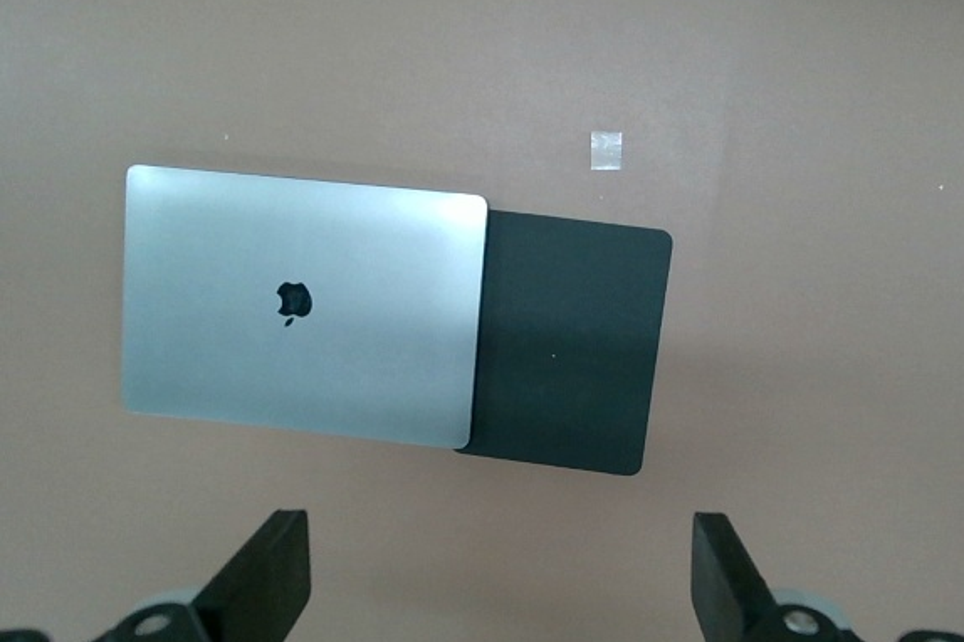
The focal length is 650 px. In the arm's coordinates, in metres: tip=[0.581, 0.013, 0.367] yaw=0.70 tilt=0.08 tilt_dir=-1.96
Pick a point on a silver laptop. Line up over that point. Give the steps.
Silver laptop: pixel (293, 303)
Going straight down, the gripper lands at: (562, 300)
Gap right in the picture ≈ -0.222 m
Gap up in the picture ≈ 0.000 m
Picture right, in the arm's axes = (cos(yaw), sin(yaw)) = (cos(0.70), sin(0.70)) = (0.765, 0.644)
Picture up, in the arm's axes = (-sin(yaw), cos(yaw)) = (-0.644, 0.765)
Move = gap right × picture right + gap up × picture up = -0.222 × (0.765, 0.644) + 0.000 × (-0.644, 0.765) = (-0.170, -0.143) m
Target = tip + move = (0.581, 0.013) + (-0.170, -0.143) = (0.411, -0.130) m
Length of the move = √((-0.170)² + (-0.143)²) = 0.222 m
Lined up before moving (within 0.02 m)? 0.222 ≥ 0.02, so no
